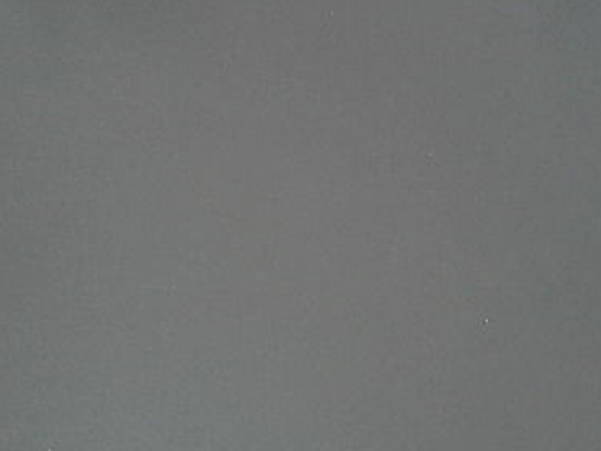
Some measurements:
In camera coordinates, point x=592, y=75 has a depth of 34.0cm.
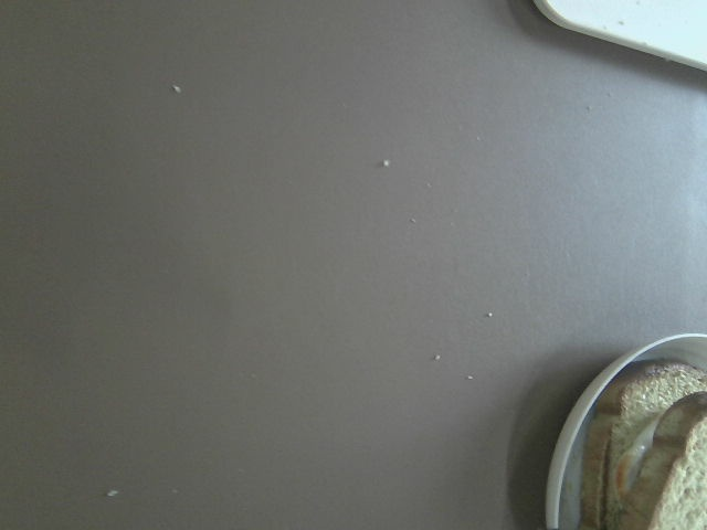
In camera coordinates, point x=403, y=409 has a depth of 28.4cm.
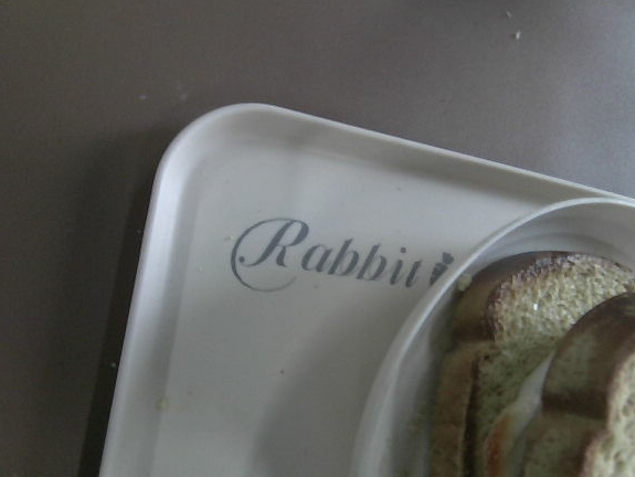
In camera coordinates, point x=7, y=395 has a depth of 15.4cm.
